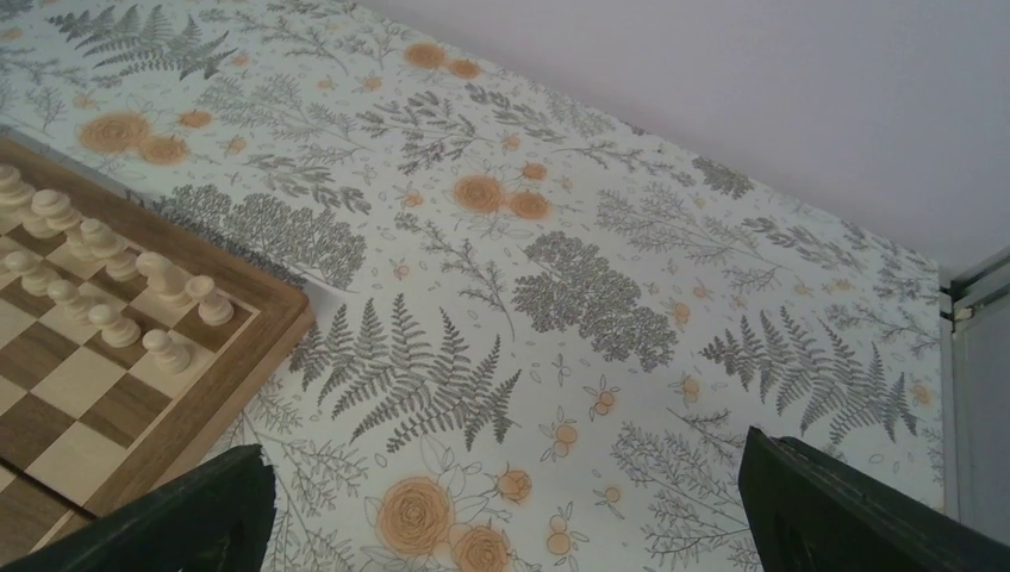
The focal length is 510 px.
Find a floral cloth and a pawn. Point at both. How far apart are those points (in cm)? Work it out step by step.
Floral cloth: pixel (594, 306), depth ~ 36.4 cm
Pawn: pixel (169, 352), depth ~ 26.3 cm
Difference across the image ~ 23.8 cm
Depth difference = 36.4 - 26.3 = 10.1 cm
Straight-line distance = sqrt(difference across the image**2 + depth difference**2) = sqrt(23.8**2 + 10.1**2) = 25.9 cm
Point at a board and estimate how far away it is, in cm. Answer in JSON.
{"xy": [110, 423], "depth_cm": 25.3}
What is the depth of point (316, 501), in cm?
27.1
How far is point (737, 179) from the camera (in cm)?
46.0
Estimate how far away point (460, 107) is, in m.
0.456
